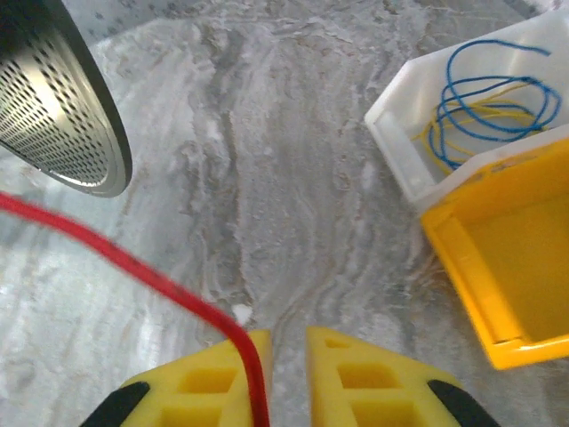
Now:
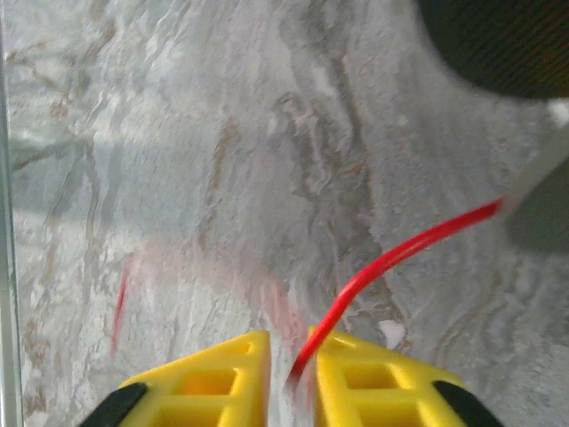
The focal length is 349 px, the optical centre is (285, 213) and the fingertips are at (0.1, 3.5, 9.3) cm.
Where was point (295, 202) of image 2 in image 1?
[180, 218]
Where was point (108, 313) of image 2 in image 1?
[30, 315]
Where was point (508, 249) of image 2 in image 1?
[342, 239]
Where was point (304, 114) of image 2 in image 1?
[196, 154]
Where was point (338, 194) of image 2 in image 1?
[213, 209]
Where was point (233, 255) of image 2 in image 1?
[130, 263]
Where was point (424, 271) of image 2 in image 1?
[273, 262]
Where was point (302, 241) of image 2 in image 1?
[182, 247]
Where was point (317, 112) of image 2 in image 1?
[206, 152]
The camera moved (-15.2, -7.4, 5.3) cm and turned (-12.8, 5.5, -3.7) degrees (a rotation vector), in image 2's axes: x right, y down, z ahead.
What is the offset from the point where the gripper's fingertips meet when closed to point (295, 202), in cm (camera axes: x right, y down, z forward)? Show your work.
Same point in image 1: (180, 218)
Lens distortion: small
Without the rotation = (180, 218) rotated by (12.8, -5.5, 3.7) degrees = (141, 129)
Shift in x = 141 - 295 = -154 px
Pixels from centre = 141 - 285 = -144 px
Depth = (focal length * move right - pixels from centre * move ahead) / shift = (349 * (-15.2) - (-144) * 5.3) / (-154) = (-5304.8 - (-763.2)) / (-154) = -4541.6 / (-154) = 29.5 cm
Right of the camera = (x - centre x) * depth / focal length = (295 - 285) * 29.5 / 349 = 0.8 cm
Down from the camera = (y - centre y) * depth / focal length = (202 - 213) * 29.5 / 349 = -0.9 cm
Offset = (right, down, depth) - fingertips = (0.8, -0.9, 29.5) - (0.1, 3.5, 9.3) = (0.7, -4.4, 20.2) cm
Between the fingers? no
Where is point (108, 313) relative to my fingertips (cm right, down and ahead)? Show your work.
Same point in image 1: (30, 315)
Lens distortion: small
Without the rotation = (30, 315) rotated by (12.8, -5.5, 3.7) degrees = (-19, 221)
Shift in x = -19 - 108 = -127 px
Pixels from centre = -19 - 285 = -304 px
Depth = (focal length * move right - pixels from centre * move ahead) / shift = (349 * (-15.2) - (-304) * 5.3) / (-127) = (-5304.8 - (-1611.2)) / (-127) = -3693.6 / (-127) = 29.1 cm
Right of the camera ~ -15.0 cm
Down from the camera ~ 8.4 cm
Offset = (right, down, depth) - fingertips = (-15.0, 8.4, 29.1) - (0.1, 3.5, 9.3) = (-15.1, 4.9, 19.8) cm
Between the fingers? no
